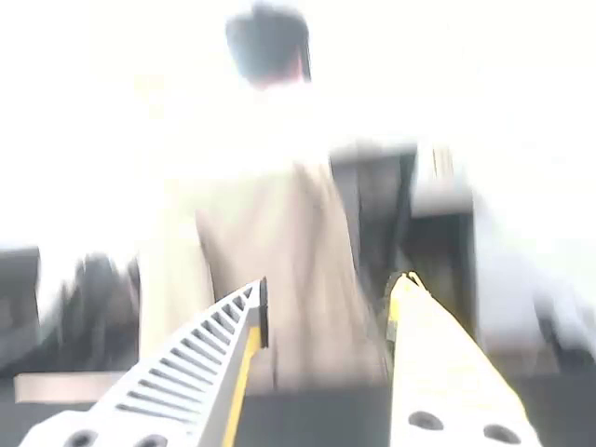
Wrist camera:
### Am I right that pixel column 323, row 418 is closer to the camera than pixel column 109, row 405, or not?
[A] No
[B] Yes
A

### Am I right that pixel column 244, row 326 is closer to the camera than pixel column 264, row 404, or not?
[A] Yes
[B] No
A

